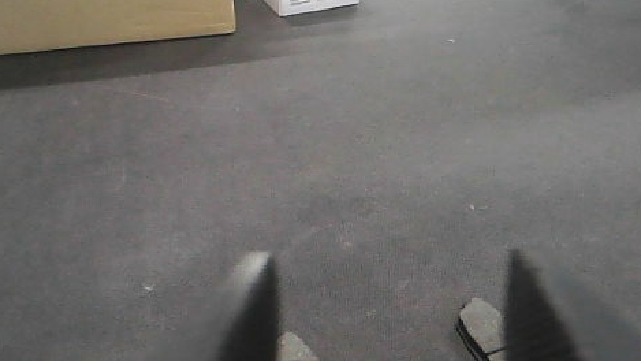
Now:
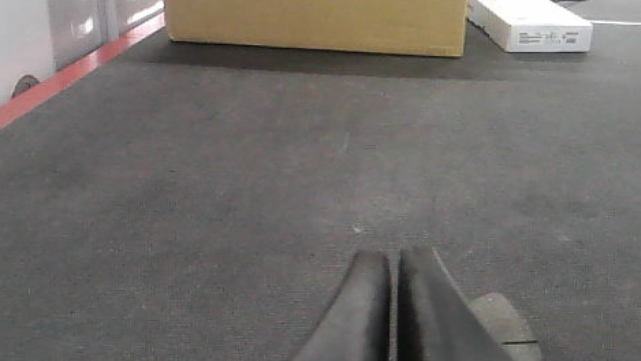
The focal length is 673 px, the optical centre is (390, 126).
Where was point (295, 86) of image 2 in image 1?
[57, 105]
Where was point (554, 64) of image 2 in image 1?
[327, 26]
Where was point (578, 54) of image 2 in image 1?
[350, 7]
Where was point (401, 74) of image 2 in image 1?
[173, 67]
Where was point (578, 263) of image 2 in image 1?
[361, 269]
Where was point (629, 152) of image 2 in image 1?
[399, 126]
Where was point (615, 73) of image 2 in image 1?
[384, 27]
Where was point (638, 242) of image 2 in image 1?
[411, 231]
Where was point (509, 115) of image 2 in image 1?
[288, 102]
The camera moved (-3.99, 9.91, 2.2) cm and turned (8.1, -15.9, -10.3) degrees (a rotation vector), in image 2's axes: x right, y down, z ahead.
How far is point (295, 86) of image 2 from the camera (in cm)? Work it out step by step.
Match in image 1: (57, 105)
Lens distortion: small
With the camera's turn undone = (57, 105) rotated by (-8.1, 15.9, 10.3) degrees = (265, 160)
Shift in y = 160 - 86 = 74 px
Pixels from centre = 160 - 126 = 34 px
Depth = (focal length × move down - pixels from centre × move ahead) / shift = (673 × 9.91 - 34 × 2.2) / 74 = (6669.43 - 74.8) / 74 = 6594.63 / 74 = 89.1 cm
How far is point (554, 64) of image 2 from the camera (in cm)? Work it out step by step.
Match in image 1: (327, 26)
Lens distortion: small
With the camera's turn undone = (327, 26) rotated by (-8.1, 15.9, 10.3) degrees = (525, 128)
Shift in y = 128 - 64 = 64 px
Pixels from centre = 128 - 126 = 2 px
Depth = (focal length × move down - pixels from centre × move ahead) / shift = (673 × 9.91 - 2 × 2.2) / 64 = (6669.43 - 4.4) / 64 = 6665.03 / 64 = 104.1 cm
